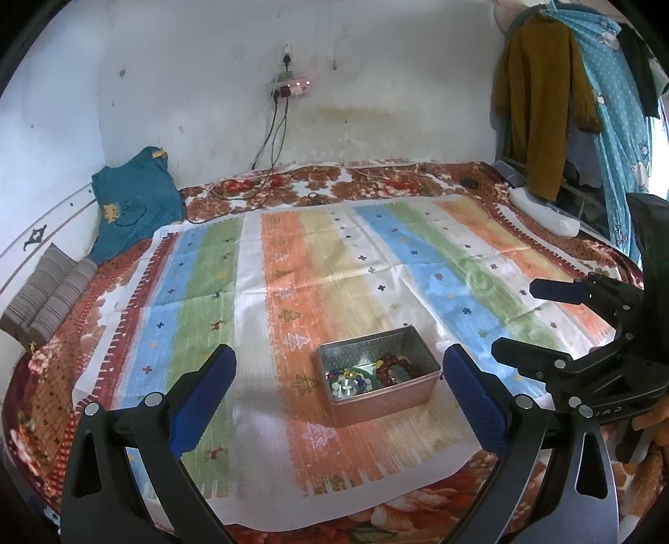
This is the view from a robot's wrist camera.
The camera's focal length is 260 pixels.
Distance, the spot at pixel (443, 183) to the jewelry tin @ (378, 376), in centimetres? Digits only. 101.7
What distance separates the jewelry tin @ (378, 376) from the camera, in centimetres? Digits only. 34.9
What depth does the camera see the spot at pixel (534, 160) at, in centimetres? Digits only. 84.6
